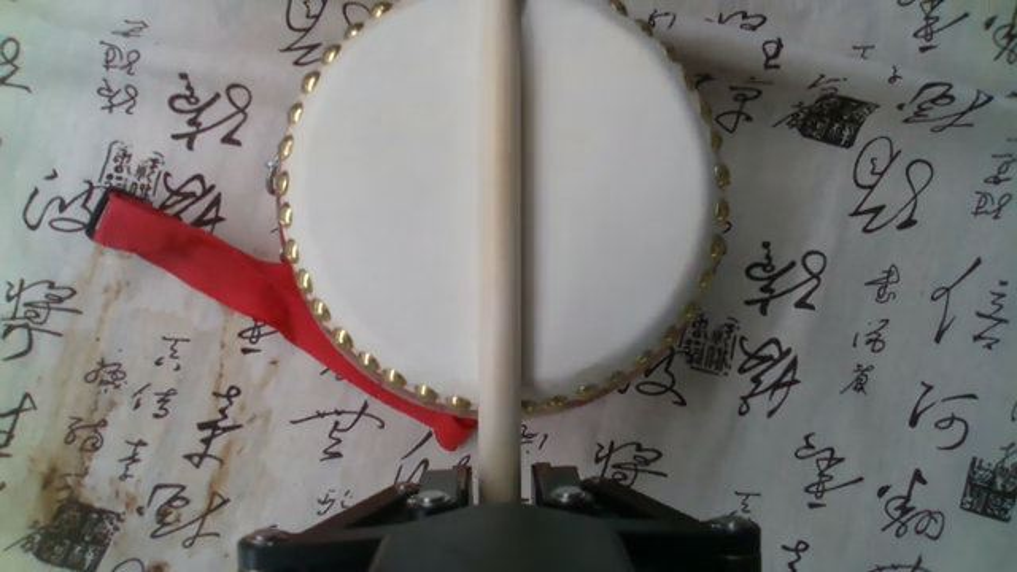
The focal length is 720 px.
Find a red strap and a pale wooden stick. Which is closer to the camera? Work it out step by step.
Red strap: at (248, 283), depth ≈ 34.8 cm
Pale wooden stick: at (499, 467), depth ≈ 21.3 cm
Comparison: 21.3 < 34.8
Answer: pale wooden stick
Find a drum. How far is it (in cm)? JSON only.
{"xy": [626, 177], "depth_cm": 25.3}
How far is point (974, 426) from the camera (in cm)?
37.7
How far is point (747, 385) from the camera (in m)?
0.37
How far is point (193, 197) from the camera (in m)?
0.36
